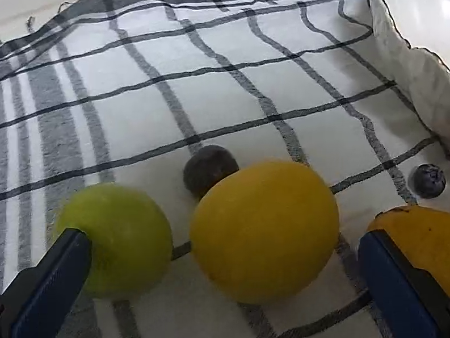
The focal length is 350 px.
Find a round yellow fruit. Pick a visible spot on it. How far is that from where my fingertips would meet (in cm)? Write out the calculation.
Where the fingertips would meet: pixel (224, 227), depth: about 13.1 cm
Round yellow fruit: pixel (264, 230), depth: about 11.5 cm
Ahead = object depth - fingertip depth = 11.5 - 13.1 = -1.6 cm
Right of the fingertips: about 1.4 cm
Down from the fingertips: about -0.3 cm
Straight-line distance = sqrt(ahead^2 + right^2 + down^2) = sqrt((-1.6)^2 + 1.4^2 + (-0.3)^2) = 2.1 cm
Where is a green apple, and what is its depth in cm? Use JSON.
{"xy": [129, 230], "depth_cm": 11.7}
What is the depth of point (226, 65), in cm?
25.8
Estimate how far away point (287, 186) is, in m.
0.12
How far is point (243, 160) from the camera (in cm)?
19.6
